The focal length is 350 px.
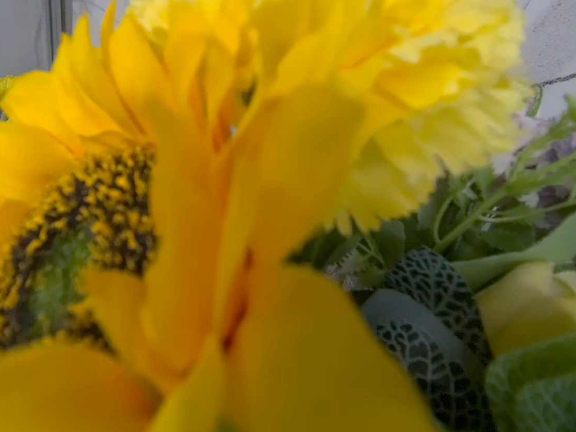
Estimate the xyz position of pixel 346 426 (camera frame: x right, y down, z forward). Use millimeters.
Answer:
(6, 22, 45)

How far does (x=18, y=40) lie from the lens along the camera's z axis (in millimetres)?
485

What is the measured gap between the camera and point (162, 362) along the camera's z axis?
51 mm

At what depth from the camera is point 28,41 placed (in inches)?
19.62

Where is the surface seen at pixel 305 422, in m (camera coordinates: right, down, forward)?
(0.001, 0.022, 0.045)

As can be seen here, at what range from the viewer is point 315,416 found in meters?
0.045

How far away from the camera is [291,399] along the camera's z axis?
0.045m

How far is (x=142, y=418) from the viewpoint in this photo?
51 millimetres

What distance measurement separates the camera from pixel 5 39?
1.535 feet

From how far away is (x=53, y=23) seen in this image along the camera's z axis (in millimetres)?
507

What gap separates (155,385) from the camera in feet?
0.165
